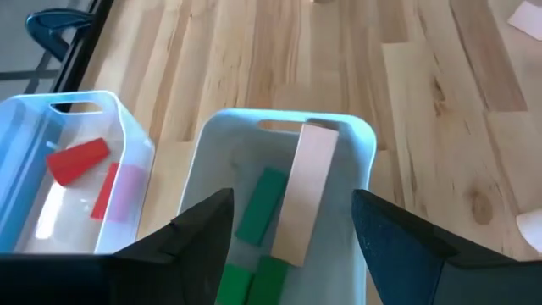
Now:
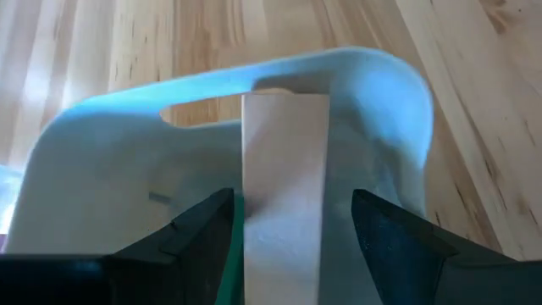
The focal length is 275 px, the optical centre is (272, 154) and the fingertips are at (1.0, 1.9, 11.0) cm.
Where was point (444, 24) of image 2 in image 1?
[410, 102]
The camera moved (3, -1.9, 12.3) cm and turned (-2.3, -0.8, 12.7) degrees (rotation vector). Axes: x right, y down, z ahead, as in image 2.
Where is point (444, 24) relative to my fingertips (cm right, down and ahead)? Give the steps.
Same point in image 1: (410, 102)
Lens distortion: small
With the camera's turn undone = (410, 102) rotated by (2.3, 0.8, -12.7) degrees = (400, 60)
Disparity in x = 400 − 444 = -44 px
Pixels from centre = 400 − 272 = 128 px
Depth = (focal length × move right − pixels from centre × move ahead) ÷ disparity = (275 × 3 − 128 × 12.3) ÷ (-44) = (825 − 1574.4) ÷ (-44) = -749.4 ÷ (-44) = 17.0 cm
Right of the camera ≈ 10.8 cm
Down from the camera ≈ -8.1 cm
Offset = (right, down, depth) − fingertips = (10.8, -8.1, 17.0) − (1.0, 1.9, 11.0) = (9.8, -10.0, 6.0) cm
Between the fingers? no
